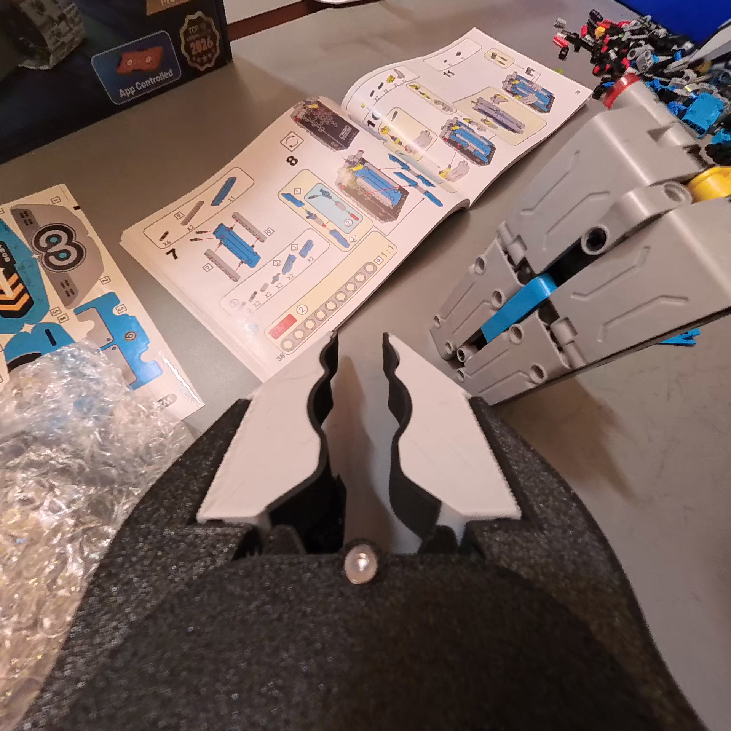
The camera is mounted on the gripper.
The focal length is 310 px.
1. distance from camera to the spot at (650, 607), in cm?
14 cm
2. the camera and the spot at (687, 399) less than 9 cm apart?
No
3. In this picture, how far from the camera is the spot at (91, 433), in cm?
11 cm
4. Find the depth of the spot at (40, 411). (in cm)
12 cm
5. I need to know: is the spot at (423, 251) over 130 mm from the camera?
Yes
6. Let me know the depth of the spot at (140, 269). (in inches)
7 in
